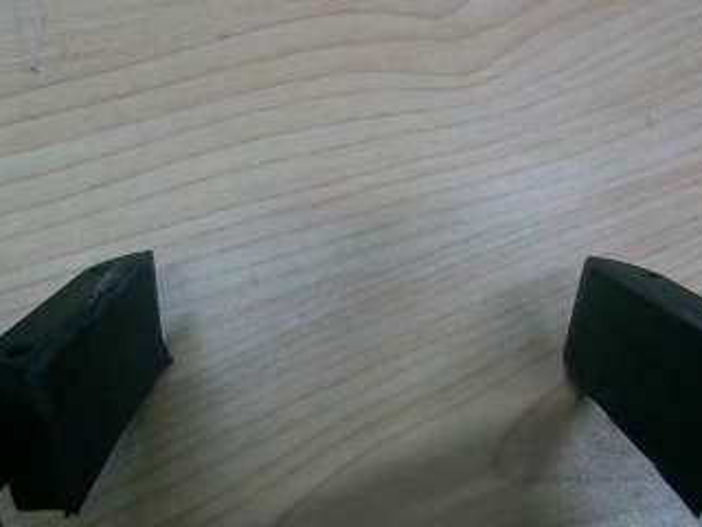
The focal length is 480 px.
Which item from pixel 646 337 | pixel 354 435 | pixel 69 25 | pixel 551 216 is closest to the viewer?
pixel 646 337

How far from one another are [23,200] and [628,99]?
16.3 centimetres

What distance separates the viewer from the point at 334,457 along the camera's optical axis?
0.302ft

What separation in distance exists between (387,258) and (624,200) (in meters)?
0.06

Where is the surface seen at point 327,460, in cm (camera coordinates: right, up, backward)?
(-0.5, -3.8, -9.2)

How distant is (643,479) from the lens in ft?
0.31

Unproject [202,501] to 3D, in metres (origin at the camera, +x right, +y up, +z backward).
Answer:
(-0.028, -0.045, -0.087)

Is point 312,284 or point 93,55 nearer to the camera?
point 312,284

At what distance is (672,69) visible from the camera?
144 millimetres

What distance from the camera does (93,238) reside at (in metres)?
0.11

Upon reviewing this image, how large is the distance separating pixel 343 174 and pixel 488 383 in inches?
2.35

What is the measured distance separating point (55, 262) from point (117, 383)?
49 mm

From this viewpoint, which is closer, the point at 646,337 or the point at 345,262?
the point at 646,337

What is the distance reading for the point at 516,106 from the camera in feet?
0.44

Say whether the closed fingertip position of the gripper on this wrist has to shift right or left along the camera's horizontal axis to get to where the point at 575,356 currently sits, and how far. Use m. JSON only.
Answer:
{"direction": "right", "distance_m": 0.043}

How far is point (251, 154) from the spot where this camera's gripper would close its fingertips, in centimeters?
4.6

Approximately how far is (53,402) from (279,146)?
0.08 meters

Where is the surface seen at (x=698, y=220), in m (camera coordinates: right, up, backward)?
(0.084, 0.010, -0.121)

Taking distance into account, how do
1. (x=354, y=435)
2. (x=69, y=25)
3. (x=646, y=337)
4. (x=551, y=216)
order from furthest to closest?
(x=69, y=25) → (x=551, y=216) → (x=354, y=435) → (x=646, y=337)

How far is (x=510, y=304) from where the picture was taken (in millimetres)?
108

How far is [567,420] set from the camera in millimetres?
98

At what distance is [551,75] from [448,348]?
89 mm

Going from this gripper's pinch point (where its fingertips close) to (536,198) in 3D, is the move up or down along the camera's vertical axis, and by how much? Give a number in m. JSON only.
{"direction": "up", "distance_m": 0.024}

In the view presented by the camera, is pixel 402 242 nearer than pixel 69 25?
Yes

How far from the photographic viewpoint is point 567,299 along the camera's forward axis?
110mm

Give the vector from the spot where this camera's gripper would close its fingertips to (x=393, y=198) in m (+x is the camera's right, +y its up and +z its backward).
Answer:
(0.008, 0.024, -0.005)

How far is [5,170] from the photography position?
11.6 centimetres
